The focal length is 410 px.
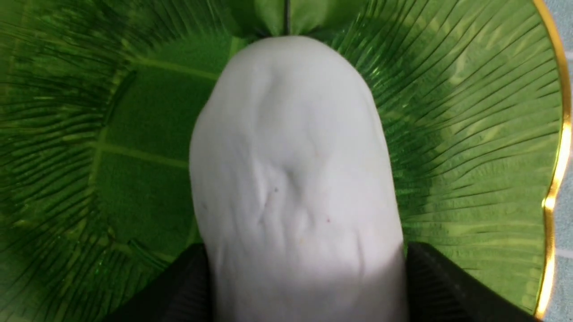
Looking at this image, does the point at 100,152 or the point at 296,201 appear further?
the point at 100,152

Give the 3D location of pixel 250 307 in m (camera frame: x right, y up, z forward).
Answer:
(-0.011, -0.032, 0.094)

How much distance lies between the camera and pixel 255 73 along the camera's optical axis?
0.10 meters

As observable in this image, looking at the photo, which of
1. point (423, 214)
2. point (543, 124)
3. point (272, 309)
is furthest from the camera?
point (423, 214)

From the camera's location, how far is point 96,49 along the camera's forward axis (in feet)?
0.58

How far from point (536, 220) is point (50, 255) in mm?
191

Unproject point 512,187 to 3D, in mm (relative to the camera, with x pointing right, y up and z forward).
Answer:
(78, -7, 147)

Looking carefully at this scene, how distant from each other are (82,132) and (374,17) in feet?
0.44

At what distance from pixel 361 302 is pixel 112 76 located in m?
0.14

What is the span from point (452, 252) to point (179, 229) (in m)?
0.11

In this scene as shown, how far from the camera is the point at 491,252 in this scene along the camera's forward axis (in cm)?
14.7

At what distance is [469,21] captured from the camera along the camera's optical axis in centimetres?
15.2

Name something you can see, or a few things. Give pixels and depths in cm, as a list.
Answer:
- green plate (470,134): 16.0 cm
- radish (291,169): 9.6 cm

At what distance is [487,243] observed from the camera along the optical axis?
0.15 m

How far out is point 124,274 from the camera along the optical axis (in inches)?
6.86

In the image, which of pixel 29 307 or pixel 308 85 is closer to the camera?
pixel 308 85

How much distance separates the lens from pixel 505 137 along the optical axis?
150mm

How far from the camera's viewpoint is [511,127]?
14.8cm
